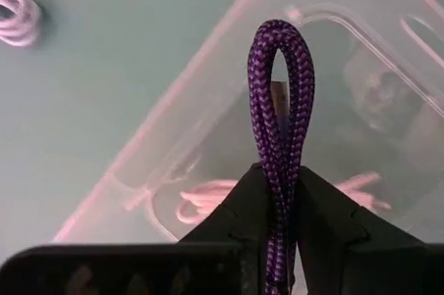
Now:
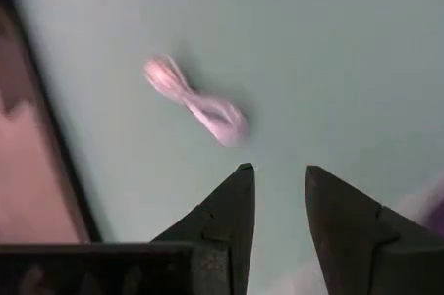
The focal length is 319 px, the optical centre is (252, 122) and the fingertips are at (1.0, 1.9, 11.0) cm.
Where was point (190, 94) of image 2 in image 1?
out of view
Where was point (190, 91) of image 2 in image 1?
out of view
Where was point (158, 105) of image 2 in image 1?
out of view
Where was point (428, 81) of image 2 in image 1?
out of view
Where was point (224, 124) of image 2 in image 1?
[11, 21]
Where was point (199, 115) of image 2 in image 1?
out of view
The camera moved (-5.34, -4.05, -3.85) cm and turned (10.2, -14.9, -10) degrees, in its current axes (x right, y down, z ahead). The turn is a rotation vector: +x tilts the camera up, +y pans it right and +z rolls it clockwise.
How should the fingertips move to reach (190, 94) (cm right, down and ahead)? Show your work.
Same point in image 1: out of view, so can't triangulate
Estimated depth ≈ 29.6 cm
Right of the camera = (x − centre x) × depth / focal length = (190 − 252) × 29.6 / 319 = -5.8 cm
Down from the camera = (y − centre y) × depth / focal length = (94 − 122) × 29.6 / 319 = -2.6 cm
From the fingertips = (right, down, depth) − fingertips = (-5.8, -2.6, 29.6) − (1.0, 1.9, 11.0) = (-6.8, -4.5, 18.6) cm
Between the fingers? no
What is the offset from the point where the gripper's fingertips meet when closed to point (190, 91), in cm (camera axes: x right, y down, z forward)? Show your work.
Same point in image 1: out of view, so can't triangulate
Estimated depth ≈ 29.8 cm
Right of the camera = (x − centre x) × depth / focal length = (190 − 252) × 29.8 / 319 = -5.8 cm
Down from the camera = (y − centre y) × depth / focal length = (91 − 122) × 29.8 / 319 = -2.9 cm
From the fingertips = (right, down, depth) − fingertips = (-5.8, -2.9, 29.8) − (1.0, 1.9, 11.0) = (-6.8, -4.8, 18.8) cm
Between the fingers? no
